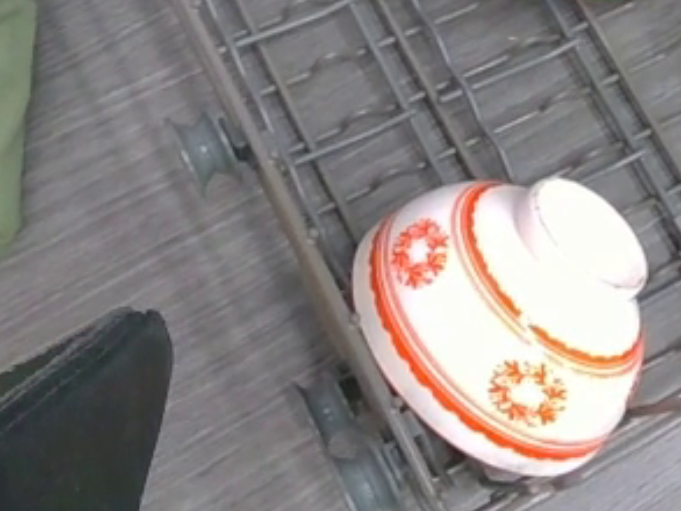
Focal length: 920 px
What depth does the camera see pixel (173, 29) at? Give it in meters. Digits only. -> 0.407
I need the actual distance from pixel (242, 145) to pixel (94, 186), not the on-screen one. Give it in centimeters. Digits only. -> 11.1
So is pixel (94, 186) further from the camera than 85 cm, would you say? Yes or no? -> no
